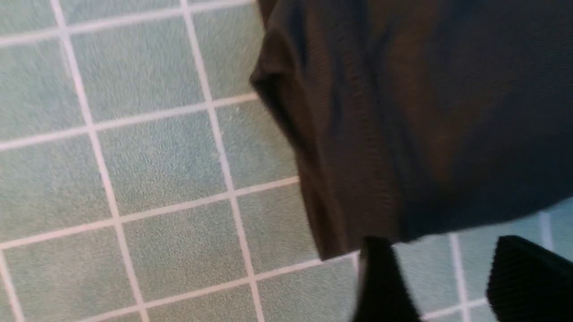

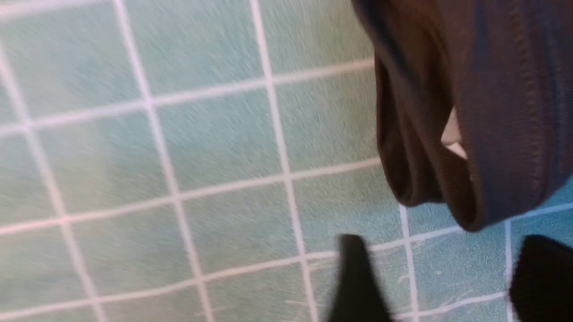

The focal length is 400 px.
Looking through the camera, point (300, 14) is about 15.7 cm away.
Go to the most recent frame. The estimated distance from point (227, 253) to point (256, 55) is 8.7 cm.
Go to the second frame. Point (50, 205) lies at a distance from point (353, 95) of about 13.3 cm.
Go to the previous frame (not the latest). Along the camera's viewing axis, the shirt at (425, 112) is 16.4 cm out.
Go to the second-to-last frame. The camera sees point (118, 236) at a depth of 16.9 cm.
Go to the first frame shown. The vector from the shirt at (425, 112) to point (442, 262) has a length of 7.6 cm.
